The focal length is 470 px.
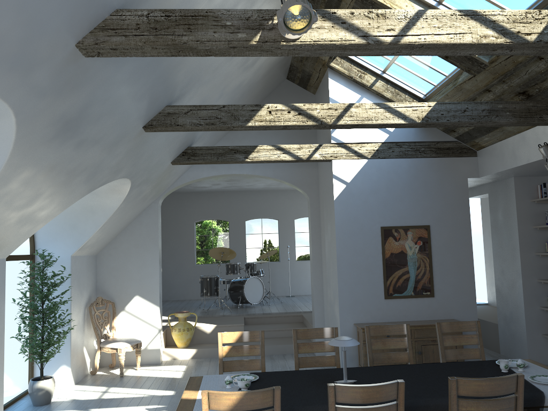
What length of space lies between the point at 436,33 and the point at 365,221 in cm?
411

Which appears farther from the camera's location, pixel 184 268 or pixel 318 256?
pixel 184 268

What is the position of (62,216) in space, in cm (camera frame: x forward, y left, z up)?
(658, 293, -15)

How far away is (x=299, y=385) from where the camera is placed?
3.73 m

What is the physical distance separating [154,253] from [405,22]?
5.97 meters

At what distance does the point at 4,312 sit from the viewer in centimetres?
476

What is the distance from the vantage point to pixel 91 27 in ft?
9.47

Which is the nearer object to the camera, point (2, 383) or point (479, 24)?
point (479, 24)

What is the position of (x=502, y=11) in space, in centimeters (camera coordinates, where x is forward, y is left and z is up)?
(311, -150, 127)

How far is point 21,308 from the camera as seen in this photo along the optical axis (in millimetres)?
6261

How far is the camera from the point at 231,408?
274cm

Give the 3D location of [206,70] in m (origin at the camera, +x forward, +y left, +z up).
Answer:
(5.00, 0.71, 1.42)

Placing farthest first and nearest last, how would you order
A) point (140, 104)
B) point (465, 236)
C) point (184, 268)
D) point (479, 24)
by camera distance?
point (184, 268), point (465, 236), point (140, 104), point (479, 24)

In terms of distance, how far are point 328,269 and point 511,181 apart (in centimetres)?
308

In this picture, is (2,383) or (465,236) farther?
(465,236)

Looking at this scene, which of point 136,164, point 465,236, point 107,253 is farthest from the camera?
point 107,253

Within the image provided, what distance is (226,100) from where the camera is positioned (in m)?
6.51

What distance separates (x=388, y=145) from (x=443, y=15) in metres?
4.06

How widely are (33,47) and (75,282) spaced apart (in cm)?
488

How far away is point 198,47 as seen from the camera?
9.83 feet

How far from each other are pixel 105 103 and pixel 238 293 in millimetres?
7491

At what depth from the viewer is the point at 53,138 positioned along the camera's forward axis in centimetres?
361

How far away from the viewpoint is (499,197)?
7.56m
